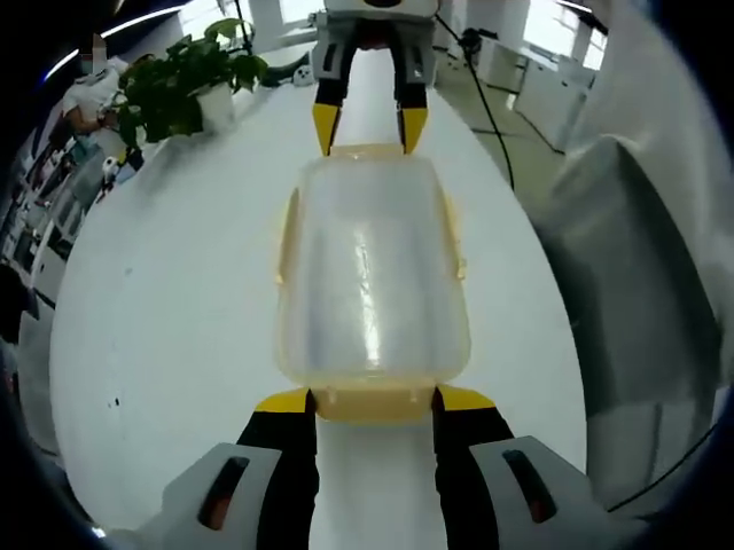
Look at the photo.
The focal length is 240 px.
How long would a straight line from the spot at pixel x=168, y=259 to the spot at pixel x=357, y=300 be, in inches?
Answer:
11.1 inches.
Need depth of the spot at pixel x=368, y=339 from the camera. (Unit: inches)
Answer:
7.0 inches.
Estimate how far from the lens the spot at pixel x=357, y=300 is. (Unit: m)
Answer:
0.188 metres.
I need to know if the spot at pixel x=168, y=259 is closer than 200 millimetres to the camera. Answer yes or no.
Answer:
No.
